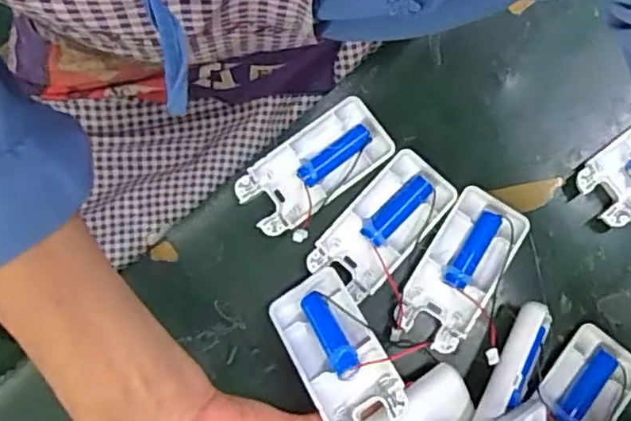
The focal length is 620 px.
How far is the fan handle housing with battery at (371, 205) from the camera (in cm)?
37.8
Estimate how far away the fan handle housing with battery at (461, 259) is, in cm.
37.6
